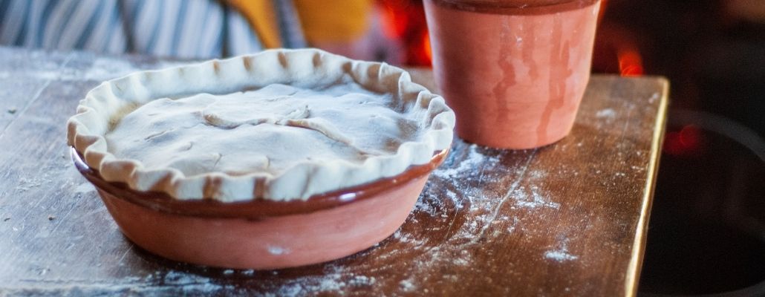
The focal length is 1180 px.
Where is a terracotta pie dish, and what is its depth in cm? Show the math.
Location: (260, 157)
Opposite edges: (76, 163), (447, 148)
Size in pixels = √((447 - 76)² + (163 - 148)²) = 371 px
Real size ≈ 24.0 cm
Distance = focal length · real size / size in pixels = 1180 · 24.0 / 371 = 76.3 cm
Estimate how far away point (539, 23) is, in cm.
89.1
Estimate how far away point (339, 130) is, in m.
0.79
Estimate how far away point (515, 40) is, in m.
0.90
